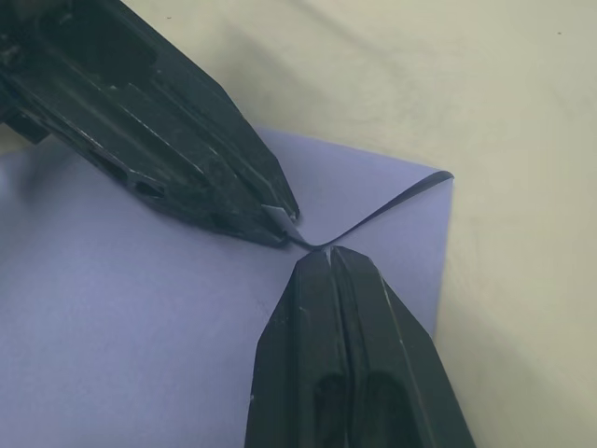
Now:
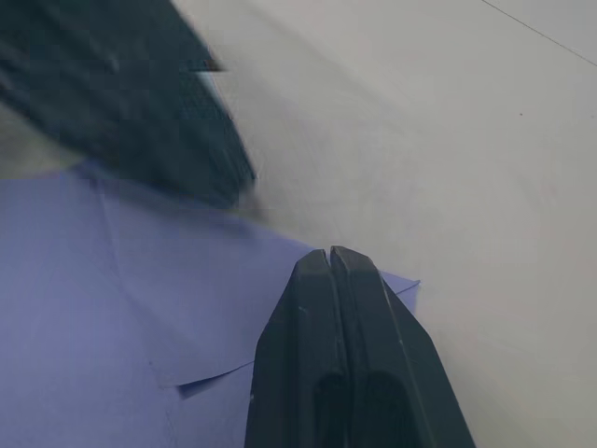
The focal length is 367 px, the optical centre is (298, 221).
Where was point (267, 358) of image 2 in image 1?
on the gripper
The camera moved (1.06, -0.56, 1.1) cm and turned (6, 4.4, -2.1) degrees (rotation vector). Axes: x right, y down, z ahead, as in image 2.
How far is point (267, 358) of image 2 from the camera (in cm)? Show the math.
In image 1: it moves with the camera, so can't triangulate
Depth ~ 6.2 cm
